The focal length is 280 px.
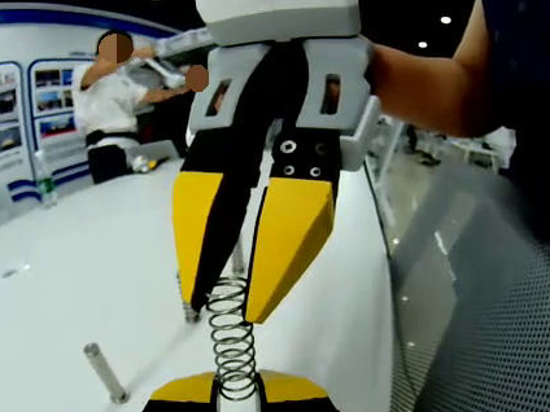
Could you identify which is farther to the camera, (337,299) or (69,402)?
(337,299)

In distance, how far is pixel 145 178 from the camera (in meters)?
1.094

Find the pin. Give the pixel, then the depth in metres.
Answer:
(104,373), 0.133 metres

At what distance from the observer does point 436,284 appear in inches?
10.44

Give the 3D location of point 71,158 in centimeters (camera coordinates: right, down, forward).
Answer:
(-177.0, -49.5, 194.7)

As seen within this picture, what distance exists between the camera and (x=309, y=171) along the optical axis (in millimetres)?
87

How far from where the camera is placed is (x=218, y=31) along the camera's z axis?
120mm

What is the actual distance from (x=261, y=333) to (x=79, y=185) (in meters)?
2.548

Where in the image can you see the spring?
(232, 334)

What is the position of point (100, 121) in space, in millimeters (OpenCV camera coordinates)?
(-951, -520, 1278)

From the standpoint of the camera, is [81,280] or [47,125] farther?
[47,125]

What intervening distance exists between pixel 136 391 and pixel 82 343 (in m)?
0.094

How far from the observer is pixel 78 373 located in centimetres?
16.0

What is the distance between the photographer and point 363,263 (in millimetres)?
353

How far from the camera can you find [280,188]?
0.085 metres

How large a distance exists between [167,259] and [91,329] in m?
0.166

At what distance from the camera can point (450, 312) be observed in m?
0.214

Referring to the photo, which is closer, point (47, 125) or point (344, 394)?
point (344, 394)

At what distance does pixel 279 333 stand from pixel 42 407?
0.747ft
